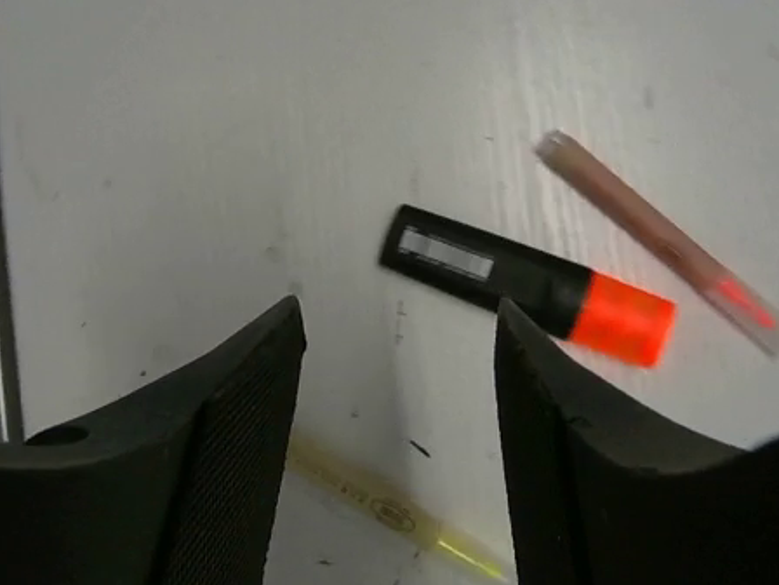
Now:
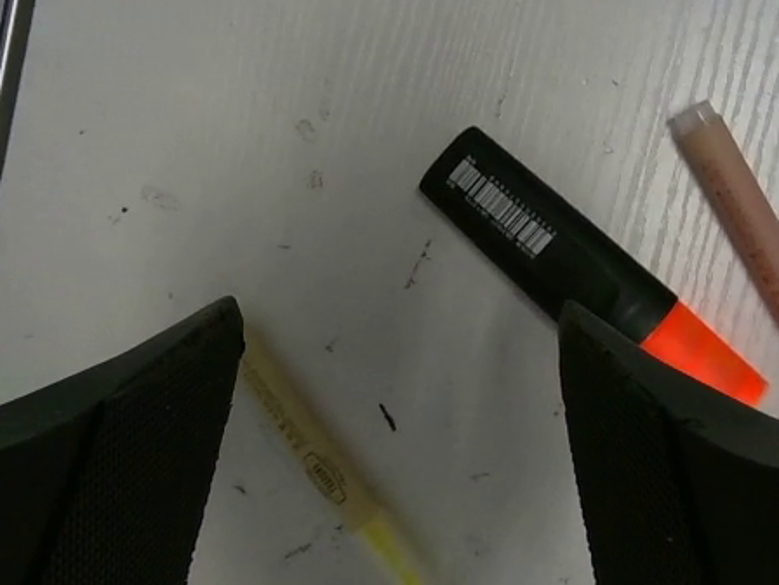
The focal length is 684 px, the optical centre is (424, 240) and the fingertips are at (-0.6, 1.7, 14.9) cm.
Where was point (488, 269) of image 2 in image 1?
[453, 304]
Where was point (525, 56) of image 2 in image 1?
[420, 142]
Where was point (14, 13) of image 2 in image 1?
out of view
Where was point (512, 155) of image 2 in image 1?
[437, 214]
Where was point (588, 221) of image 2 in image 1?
[511, 241]
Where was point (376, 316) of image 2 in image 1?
[382, 374]
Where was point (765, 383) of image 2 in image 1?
[673, 304]
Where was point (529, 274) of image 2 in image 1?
[486, 293]
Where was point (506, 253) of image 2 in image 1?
[464, 286]
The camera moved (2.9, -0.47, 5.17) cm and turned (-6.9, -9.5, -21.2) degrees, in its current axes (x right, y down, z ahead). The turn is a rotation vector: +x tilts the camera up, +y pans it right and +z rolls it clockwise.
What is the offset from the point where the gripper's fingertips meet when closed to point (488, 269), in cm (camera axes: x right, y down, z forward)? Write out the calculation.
Match in image 1: (453, 304)
Lens distortion: small
With the camera's turn undone = (453, 304) rotated by (6.9, 9.5, 21.2) degrees = (555, 251)
Parallax in x = 555 - 488 = 67 px
Pixels from centre = 555 - 424 = 131 px
Depth = (focal length * move right - pixels from centre * move ahead) / parallax = (684 * 2.9 - 131 * 5.17) / 67 = (1983.6 - 677.27) / 67 = 1306.33 / 67 = 19.5 cm
Right of the camera = (x - centre x) * depth / focal length = (488 - 424) * 19.5 / 684 = 1.8 cm
Down from the camera = (y - centre y) * depth / focal length = (269 - 240) * 19.5 / 684 = 0.8 cm
Offset = (right, down, depth) - fingertips = (1.8, 0.8, 19.5) - (-0.6, 1.7, 14.9) = (2.4, -0.9, 4.6) cm
If I closed now, would that point be between the fingertips? no
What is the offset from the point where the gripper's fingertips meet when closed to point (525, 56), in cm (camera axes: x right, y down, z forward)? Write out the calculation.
Match in image 1: (420, 142)
Lens distortion: small
With the camera's turn undone = (420, 142) rotated by (6.9, 9.5, 21.2) degrees = (586, 82)
Parallax in x = 586 - 525 = 61 px
Pixels from centre = 586 - 424 = 162 px
Depth = (focal length * move right - pixels from centre * move ahead) / parallax = (684 * 2.9 - 162 * 5.17) / 61 = (1983.6 - 837.54) / 61 = 1146.06 / 61 = 18.8 cm
Right of the camera = (x - centre x) * depth / focal length = (525 - 424) * 18.8 / 684 = 2.8 cm
Down from the camera = (y - centre y) * depth / focal length = (56 - 240) * 18.8 / 684 = -5.1 cm
Offset = (right, down, depth) - fingertips = (2.8, -5.1, 18.8) - (-0.6, 1.7, 14.9) = (3.4, -6.8, 3.9) cm
If I closed now, would that point be between the fingertips? no
